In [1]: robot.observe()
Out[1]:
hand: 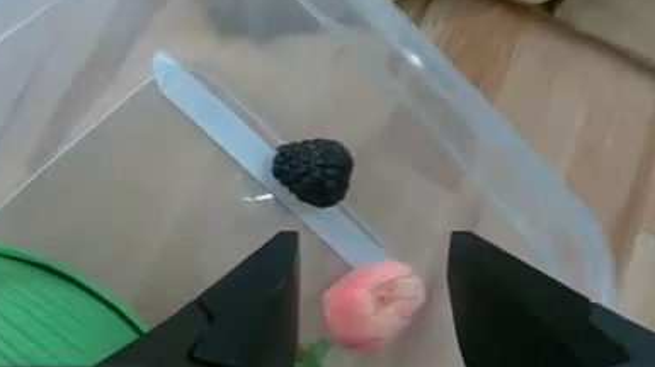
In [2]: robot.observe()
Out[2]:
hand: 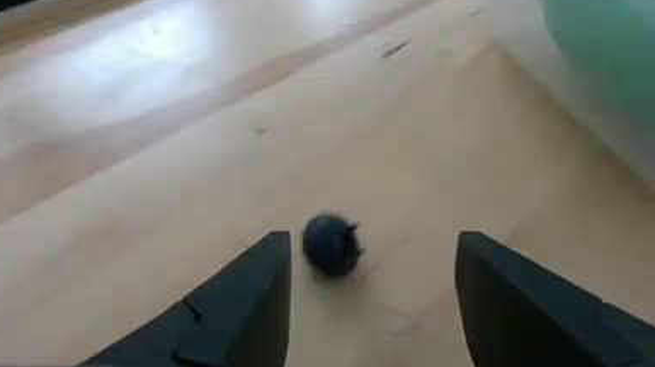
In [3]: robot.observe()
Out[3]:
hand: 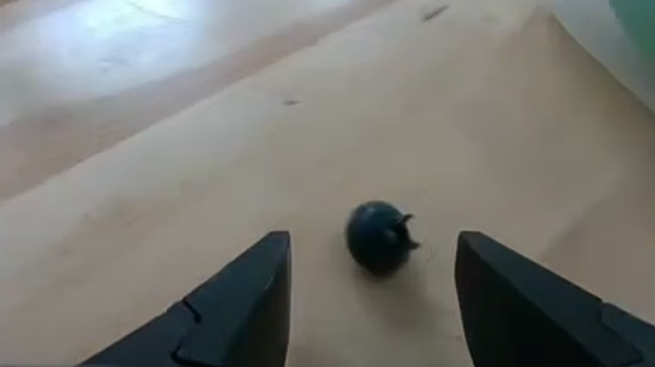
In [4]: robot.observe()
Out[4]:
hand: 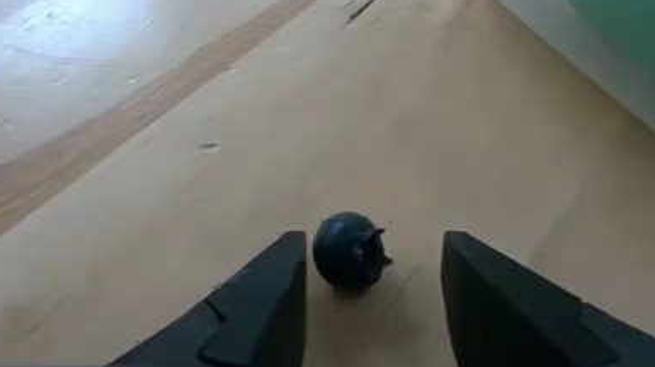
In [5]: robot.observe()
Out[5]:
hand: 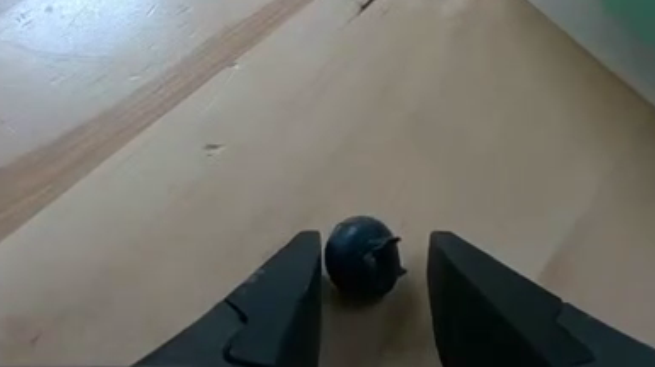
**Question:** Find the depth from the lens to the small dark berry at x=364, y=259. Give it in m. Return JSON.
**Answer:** {"result_m": 0.105}

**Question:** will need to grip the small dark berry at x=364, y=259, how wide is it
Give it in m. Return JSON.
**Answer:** {"result_m": 0.016}

